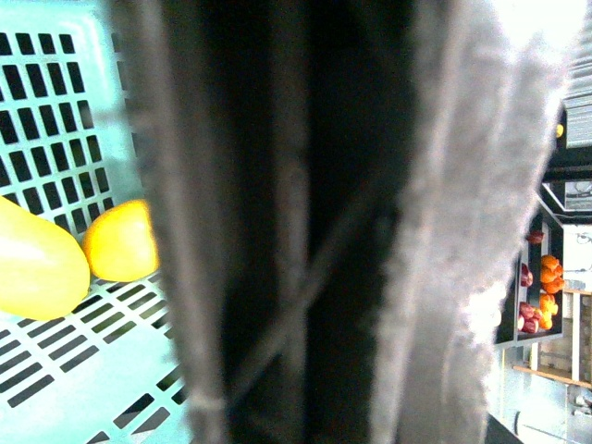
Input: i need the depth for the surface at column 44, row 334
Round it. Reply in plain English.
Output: Its depth is about 26cm.
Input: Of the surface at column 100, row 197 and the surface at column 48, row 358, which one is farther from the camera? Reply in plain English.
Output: The surface at column 100, row 197 lies farther out.
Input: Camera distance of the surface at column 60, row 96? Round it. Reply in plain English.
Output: The camera is 27cm from the surface at column 60, row 96.
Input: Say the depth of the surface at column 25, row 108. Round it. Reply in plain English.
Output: That's 26cm.
